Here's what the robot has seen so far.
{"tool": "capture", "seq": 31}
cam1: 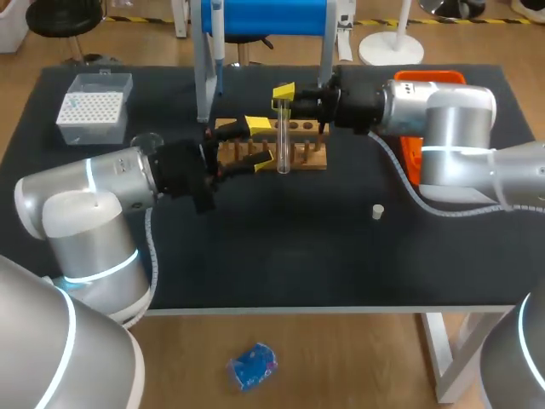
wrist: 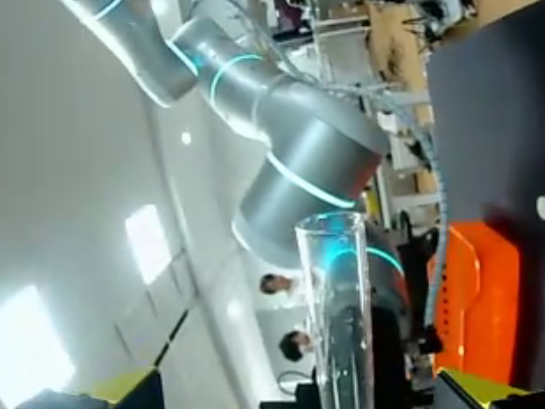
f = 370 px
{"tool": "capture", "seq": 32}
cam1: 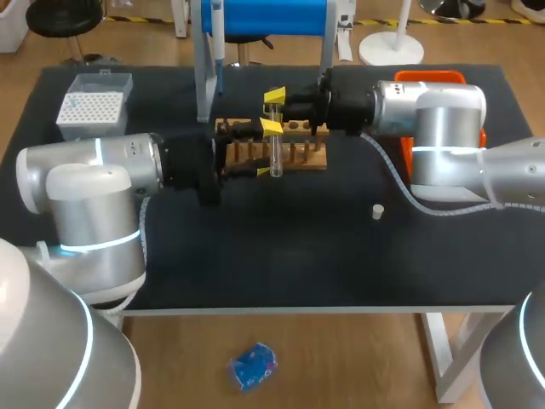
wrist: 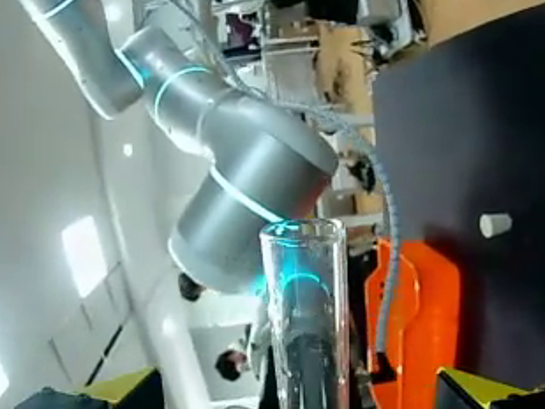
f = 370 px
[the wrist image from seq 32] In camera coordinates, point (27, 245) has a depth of 2.20 meters.
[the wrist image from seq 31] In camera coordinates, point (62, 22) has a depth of 2.39 meters.
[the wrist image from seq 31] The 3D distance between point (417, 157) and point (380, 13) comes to 2.01 meters.
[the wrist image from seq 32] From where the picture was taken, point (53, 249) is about 2.55 meters away.
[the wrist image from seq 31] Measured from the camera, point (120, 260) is 2.79 meters away.
